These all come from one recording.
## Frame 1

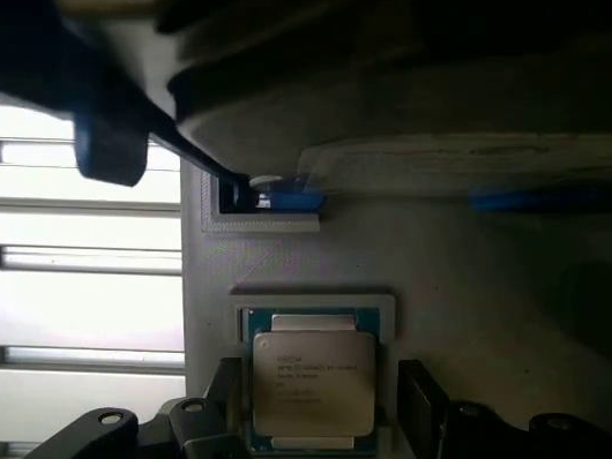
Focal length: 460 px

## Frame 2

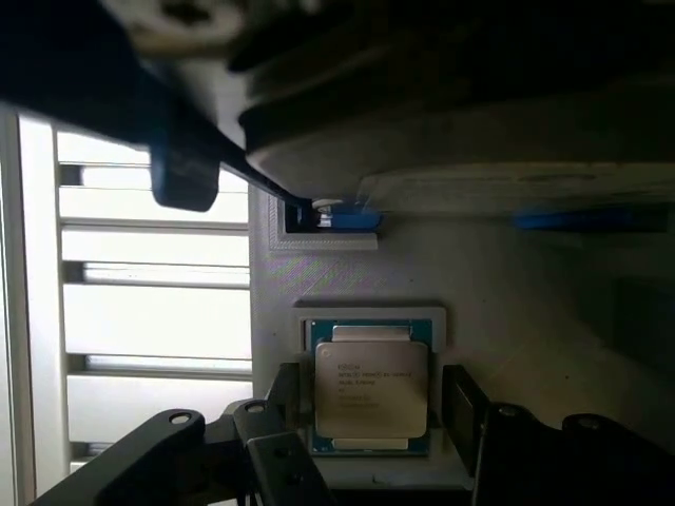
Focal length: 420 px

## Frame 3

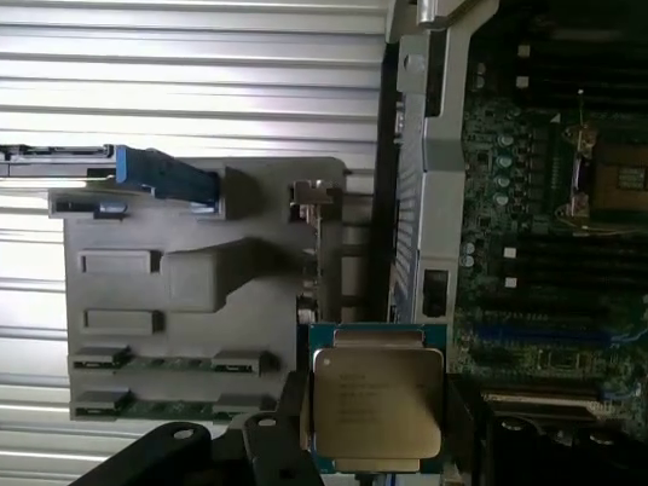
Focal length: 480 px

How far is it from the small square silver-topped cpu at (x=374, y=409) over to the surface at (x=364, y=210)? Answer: 237 mm
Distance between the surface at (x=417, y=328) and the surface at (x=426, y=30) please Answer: 132 mm
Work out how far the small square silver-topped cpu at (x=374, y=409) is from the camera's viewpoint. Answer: 140 mm
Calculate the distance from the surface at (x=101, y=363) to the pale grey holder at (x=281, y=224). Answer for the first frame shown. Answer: 103 mm
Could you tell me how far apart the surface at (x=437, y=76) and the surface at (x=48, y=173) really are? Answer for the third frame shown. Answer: 178 mm
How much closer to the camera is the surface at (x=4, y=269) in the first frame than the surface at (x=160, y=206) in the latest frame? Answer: 199 mm
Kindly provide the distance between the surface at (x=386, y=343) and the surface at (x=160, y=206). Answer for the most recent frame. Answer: 274 mm
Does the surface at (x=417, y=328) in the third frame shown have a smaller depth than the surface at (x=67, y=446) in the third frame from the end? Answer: nope
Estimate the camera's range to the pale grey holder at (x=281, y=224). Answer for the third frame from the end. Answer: 125 mm
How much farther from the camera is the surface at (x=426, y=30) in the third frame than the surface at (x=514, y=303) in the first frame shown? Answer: 37 mm
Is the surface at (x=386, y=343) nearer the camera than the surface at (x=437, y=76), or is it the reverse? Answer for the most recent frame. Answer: the surface at (x=386, y=343)
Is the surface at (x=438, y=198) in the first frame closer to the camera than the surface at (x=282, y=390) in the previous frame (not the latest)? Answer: nope
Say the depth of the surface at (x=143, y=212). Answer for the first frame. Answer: 167 mm
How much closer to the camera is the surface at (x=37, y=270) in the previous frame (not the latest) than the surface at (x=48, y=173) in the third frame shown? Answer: 46 mm
